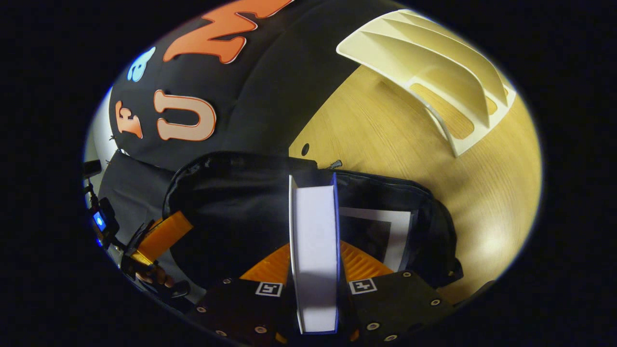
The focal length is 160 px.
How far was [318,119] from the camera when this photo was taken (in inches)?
22.19

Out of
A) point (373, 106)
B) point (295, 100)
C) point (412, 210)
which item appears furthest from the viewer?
point (295, 100)

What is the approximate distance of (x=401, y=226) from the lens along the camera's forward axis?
0.188 m

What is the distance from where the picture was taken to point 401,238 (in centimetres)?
18.2

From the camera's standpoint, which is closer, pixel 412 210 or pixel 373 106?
pixel 412 210

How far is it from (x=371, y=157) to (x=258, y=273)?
0.325m

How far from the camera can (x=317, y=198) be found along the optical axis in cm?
11.9

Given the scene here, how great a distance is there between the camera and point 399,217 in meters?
0.196

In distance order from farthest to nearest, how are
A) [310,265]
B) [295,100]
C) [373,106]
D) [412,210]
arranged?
[295,100] > [373,106] > [412,210] > [310,265]

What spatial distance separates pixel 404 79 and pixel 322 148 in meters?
0.354

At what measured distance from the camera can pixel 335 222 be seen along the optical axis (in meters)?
0.110

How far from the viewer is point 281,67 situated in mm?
373

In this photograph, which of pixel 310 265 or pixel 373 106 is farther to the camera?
pixel 373 106

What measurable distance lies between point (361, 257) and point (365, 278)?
31 mm

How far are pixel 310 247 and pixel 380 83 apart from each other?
469mm

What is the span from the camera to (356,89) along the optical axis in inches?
16.08

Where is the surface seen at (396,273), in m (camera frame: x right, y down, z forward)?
(0.053, 0.066, 0.063)

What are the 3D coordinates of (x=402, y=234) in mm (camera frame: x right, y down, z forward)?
(137, 95, 183)

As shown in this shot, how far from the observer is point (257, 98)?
44.8 cm

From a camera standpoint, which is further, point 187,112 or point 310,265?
point 187,112

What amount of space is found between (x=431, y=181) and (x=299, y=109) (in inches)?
20.38

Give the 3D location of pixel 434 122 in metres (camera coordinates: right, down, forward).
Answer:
(0.232, -0.115, 0.197)

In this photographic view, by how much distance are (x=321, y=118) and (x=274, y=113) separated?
179 millimetres
